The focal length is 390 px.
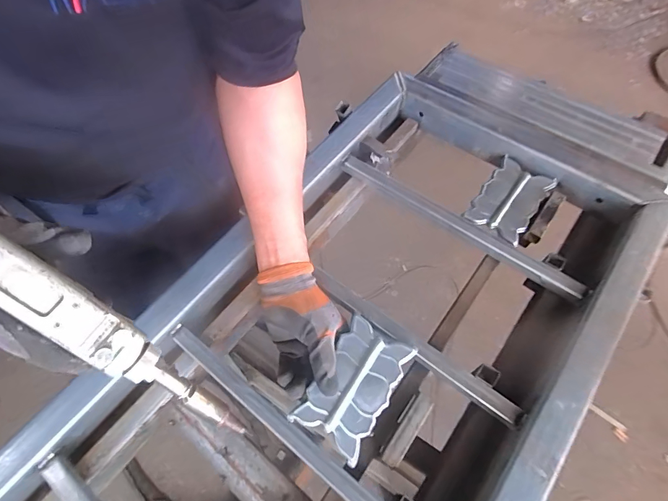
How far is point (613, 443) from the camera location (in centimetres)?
127.3

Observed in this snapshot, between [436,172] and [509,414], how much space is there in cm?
115.5

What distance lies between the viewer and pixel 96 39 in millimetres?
223

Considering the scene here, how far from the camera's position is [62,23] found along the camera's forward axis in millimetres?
208

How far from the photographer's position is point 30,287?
218 mm

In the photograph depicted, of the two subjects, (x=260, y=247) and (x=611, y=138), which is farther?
(x=611, y=138)

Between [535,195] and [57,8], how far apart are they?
57.9 cm

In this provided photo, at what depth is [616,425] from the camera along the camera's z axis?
1285 mm

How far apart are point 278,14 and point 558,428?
469 millimetres

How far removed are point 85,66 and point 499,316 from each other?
1.442 metres

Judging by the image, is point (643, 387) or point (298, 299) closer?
point (298, 299)

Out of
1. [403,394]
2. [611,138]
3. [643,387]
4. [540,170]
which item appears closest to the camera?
[403,394]

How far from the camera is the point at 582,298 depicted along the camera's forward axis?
0.501 m

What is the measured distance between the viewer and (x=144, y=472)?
1.092 meters

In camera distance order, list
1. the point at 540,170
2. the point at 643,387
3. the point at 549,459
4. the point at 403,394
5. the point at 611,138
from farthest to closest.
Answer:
the point at 643,387, the point at 611,138, the point at 540,170, the point at 403,394, the point at 549,459

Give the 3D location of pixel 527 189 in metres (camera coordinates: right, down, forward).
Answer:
(0.278, -0.088, 0.584)

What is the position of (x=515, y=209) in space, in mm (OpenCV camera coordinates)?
(255, -57, 570)

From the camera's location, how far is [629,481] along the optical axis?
1227 mm

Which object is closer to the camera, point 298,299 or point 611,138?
point 298,299

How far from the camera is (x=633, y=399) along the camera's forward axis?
1424 mm

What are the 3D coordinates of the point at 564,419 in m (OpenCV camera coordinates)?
(0.232, 0.171, 0.413)

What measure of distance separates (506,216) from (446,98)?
23.3 cm

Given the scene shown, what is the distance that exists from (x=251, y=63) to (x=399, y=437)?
40.5 cm
